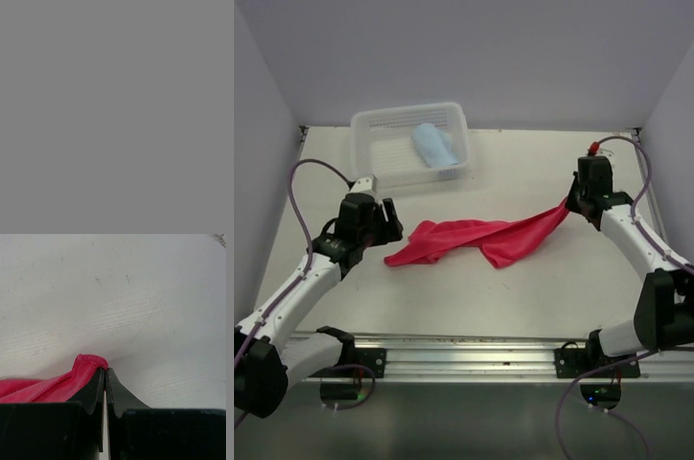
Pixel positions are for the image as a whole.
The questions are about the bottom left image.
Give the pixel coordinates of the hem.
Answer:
(89, 362)

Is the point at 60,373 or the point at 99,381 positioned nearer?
the point at 99,381

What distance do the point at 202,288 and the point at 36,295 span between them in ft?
0.767

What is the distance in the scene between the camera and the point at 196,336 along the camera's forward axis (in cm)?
25.7

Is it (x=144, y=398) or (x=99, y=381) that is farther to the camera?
(x=144, y=398)

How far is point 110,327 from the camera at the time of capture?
26.5 cm

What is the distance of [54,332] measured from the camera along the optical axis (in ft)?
0.889

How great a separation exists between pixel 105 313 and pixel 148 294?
6.4 cm

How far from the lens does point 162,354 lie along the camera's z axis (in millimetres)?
262

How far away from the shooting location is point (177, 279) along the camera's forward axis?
0.832 ft

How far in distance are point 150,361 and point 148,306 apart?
77mm

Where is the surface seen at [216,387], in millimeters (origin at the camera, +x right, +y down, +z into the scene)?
(145, 56, 260)

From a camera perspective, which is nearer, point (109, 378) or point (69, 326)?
point (109, 378)

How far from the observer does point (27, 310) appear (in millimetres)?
271

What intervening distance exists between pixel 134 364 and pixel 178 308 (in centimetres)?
9.9

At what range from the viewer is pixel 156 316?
0.259 meters

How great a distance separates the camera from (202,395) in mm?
262

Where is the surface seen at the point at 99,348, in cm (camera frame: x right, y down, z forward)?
(-1.9, 0.2, 26.8)
